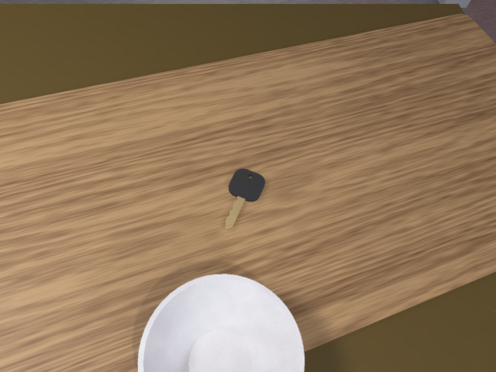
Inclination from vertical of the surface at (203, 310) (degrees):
39
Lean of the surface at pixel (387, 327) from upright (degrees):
90
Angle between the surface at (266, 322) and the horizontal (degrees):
51
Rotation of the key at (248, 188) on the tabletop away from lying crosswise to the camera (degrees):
68
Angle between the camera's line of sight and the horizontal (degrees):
59
